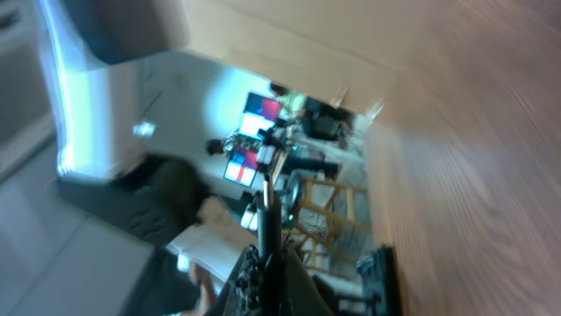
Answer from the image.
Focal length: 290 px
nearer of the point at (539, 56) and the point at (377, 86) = point at (539, 56)
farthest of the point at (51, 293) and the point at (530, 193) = point at (51, 293)
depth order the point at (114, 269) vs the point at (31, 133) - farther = point at (114, 269)
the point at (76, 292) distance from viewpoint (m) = 2.9
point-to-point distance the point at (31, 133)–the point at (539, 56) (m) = 3.1
